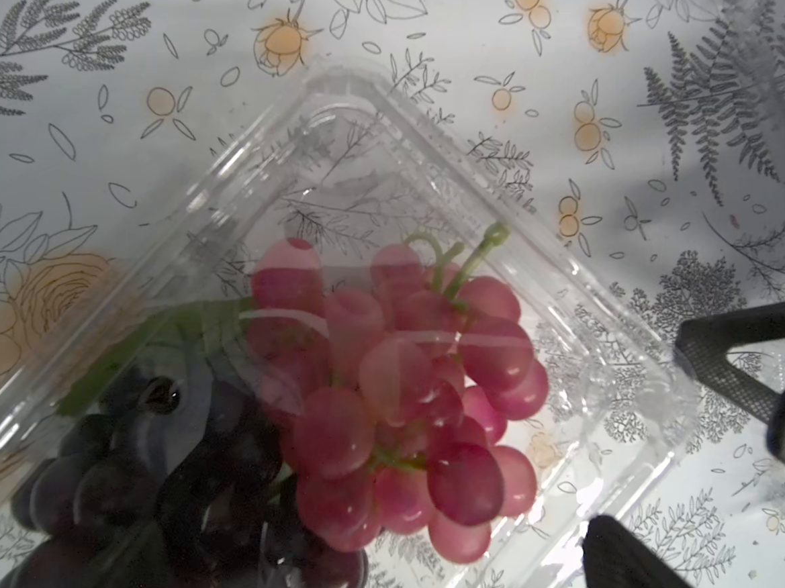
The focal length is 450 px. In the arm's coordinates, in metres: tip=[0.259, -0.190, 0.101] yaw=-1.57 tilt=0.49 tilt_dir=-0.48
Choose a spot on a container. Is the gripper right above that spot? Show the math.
Container: pixel (341, 172)
Where the gripper would land: (316, 409)
Error right in the image ≈ 0.011 m
Error up in the image ≈ 0.086 m
Image right, in the arm's axes = (cos(yaw), sin(yaw)) = (cos(-1.57), sin(-1.57)) = (0.001, -1.000)
Image up, in the arm's axes = (-sin(yaw), cos(yaw)) = (1.000, 0.001)
Move = error right · image right + error up · image up = 0.011 · (0.001, -1.000) + 0.086 · (1.000, 0.001) = (0.086, -0.011) m
New position = tip + move = (0.259, -0.190) + (0.086, -0.011) = (0.345, -0.201) m
Distance to move = √(0.086² + (-0.011)²) = 0.087 m
Lined up (within 0.02 m)? 0.087 ≥ 0.02, so no
